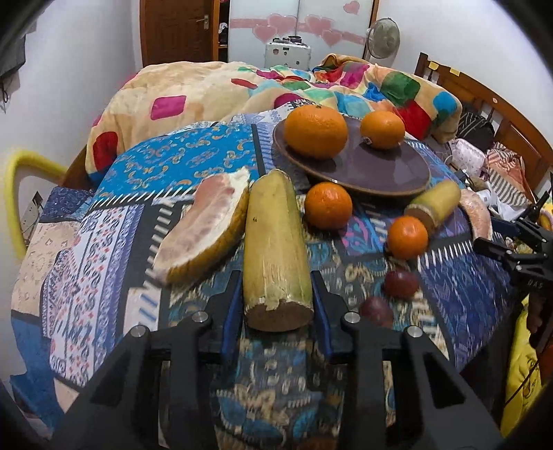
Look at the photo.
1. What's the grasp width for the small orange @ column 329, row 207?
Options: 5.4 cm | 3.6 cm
3.6 cm
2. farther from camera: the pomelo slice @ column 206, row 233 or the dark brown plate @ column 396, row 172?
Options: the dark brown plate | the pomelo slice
the dark brown plate
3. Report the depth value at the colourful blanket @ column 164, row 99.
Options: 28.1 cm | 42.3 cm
42.3 cm
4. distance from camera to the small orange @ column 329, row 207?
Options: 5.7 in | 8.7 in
5.7 in
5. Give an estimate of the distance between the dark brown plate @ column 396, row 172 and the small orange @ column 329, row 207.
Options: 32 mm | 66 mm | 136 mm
136 mm
